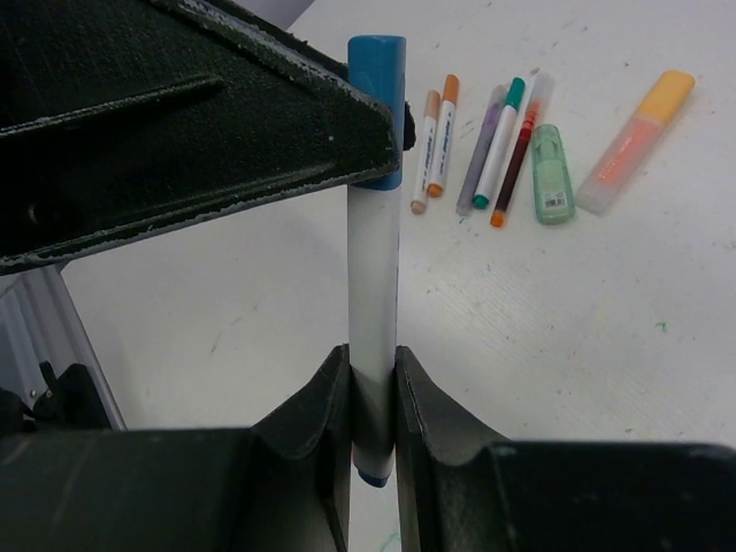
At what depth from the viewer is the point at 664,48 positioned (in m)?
0.351

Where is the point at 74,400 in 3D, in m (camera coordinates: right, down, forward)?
(-0.302, 0.117, 0.446)

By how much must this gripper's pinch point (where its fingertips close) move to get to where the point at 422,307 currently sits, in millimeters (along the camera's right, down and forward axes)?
(37, 1, 204)

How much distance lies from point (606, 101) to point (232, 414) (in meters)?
0.399

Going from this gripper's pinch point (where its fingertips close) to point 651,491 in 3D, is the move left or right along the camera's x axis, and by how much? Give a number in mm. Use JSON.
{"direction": "right", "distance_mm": 21}

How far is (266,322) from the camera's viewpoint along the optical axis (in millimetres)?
406

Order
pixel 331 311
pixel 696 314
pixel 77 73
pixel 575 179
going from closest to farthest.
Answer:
pixel 77 73 → pixel 696 314 → pixel 575 179 → pixel 331 311

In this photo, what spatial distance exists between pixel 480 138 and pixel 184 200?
332 mm

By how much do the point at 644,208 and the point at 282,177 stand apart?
309 mm

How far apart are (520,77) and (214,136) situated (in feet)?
1.237

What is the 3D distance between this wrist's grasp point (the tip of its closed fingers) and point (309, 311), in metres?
0.250

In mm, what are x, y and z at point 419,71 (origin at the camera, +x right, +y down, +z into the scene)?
(41, -206, 439)

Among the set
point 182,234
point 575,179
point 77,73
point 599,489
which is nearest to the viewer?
point 599,489

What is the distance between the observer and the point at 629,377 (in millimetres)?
283

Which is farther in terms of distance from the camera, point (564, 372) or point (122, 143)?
point (564, 372)

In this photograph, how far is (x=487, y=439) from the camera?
0.076m

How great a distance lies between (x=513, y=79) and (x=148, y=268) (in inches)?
16.33

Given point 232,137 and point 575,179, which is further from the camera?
point 575,179

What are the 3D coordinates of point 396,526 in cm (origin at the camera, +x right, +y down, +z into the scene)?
(1.3, 16.5, 30.5)

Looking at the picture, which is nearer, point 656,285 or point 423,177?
point 656,285

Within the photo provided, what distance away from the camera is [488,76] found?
1.331 ft

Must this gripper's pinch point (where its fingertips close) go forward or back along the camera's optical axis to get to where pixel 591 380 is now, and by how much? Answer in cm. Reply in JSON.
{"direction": "forward", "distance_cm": 14.1}

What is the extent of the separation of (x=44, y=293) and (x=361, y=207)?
59.8 cm

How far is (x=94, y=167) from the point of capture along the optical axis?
86 millimetres

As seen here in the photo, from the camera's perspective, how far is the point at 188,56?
80mm

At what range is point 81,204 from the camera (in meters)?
0.089

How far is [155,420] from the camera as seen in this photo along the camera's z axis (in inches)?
16.39
